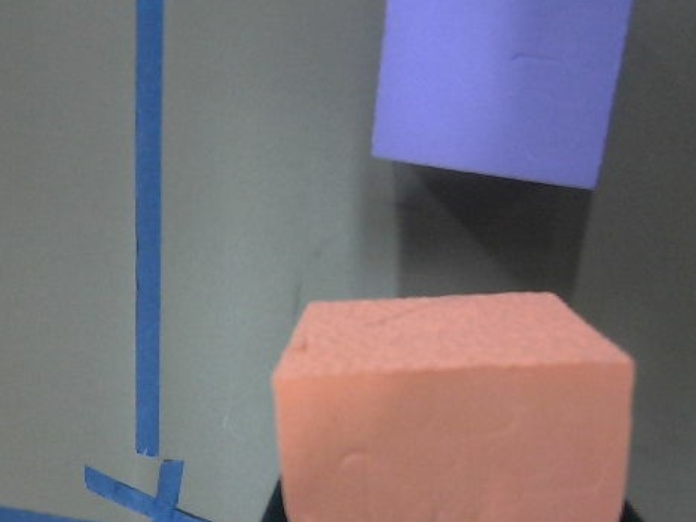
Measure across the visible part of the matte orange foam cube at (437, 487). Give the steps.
Physical size ~ 5.7 cm
Endpoints: (284, 487), (623, 487)
Size in pixels = 623 - 284 = 339 px
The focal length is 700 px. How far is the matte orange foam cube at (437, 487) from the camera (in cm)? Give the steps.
Distance from the camera = focal length * physical size / size in pixels = 700 * 5.7 / 339 = 11.8 cm
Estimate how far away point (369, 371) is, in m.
0.112
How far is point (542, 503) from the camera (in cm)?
11.8
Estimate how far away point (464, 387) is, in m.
0.112
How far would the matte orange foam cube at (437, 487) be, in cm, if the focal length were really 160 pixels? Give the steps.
Distance from the camera = focal length * physical size / size in pixels = 160 * 5.7 / 339 = 2.7 cm
